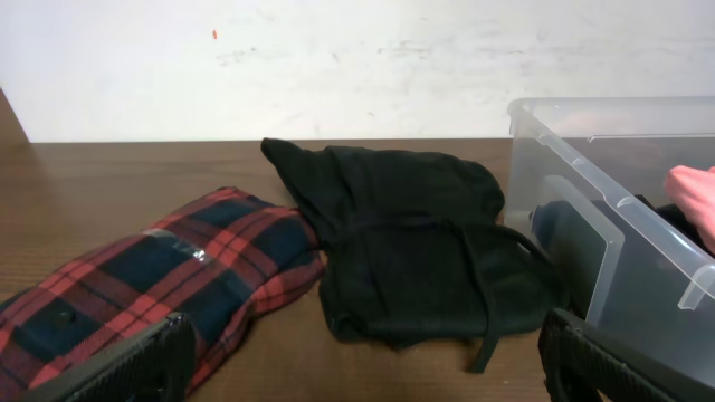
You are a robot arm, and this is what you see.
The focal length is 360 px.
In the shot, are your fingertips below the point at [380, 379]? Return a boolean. false
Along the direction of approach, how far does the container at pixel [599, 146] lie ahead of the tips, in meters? 0.297 meters
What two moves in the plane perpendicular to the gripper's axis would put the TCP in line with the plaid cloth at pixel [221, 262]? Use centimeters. 10.7 centimeters left, 9.4 centimeters down
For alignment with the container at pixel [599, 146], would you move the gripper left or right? right
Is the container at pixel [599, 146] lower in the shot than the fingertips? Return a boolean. false
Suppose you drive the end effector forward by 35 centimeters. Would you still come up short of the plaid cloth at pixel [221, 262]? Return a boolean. false
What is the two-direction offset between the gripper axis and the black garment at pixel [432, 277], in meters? 0.053 meters right, 0.094 meters down
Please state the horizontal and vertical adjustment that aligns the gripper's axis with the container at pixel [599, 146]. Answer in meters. 0.252 meters right, 0.043 meters down
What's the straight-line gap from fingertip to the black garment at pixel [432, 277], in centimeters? 17.9 centimeters
